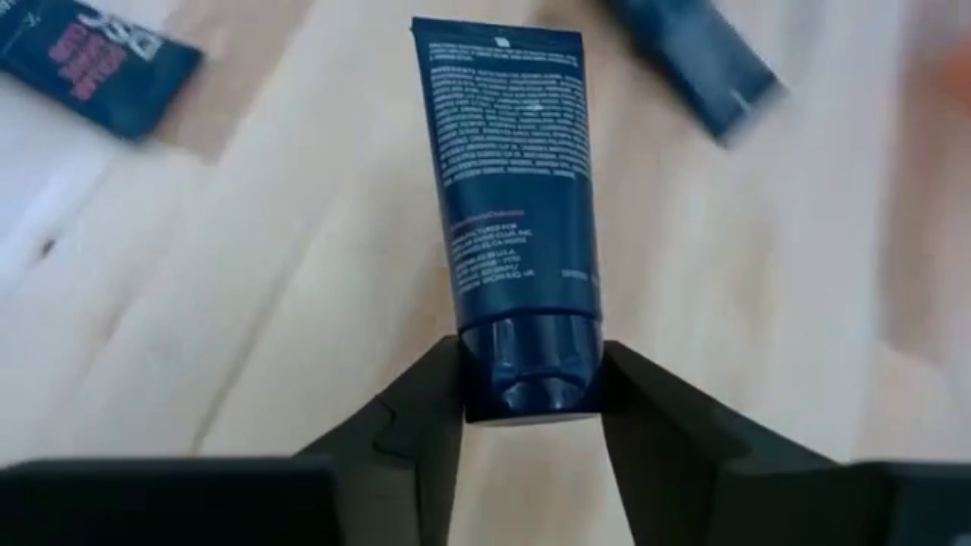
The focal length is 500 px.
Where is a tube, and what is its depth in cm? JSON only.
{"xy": [504, 84], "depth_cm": 9.9}
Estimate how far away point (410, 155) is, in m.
0.193
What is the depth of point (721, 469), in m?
0.058
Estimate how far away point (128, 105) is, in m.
0.173
